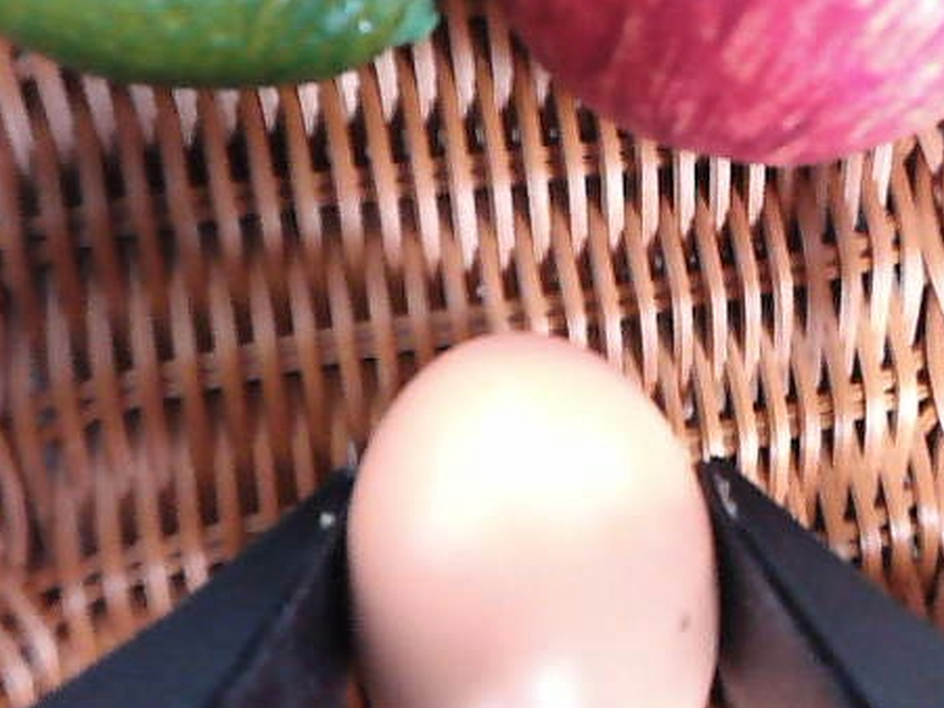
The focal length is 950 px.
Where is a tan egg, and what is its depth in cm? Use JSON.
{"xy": [530, 556], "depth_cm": 9.2}
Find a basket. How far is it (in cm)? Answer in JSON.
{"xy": [145, 306], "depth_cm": 12.7}
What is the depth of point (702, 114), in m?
0.092
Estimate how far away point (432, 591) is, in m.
0.093
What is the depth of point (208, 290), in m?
0.129
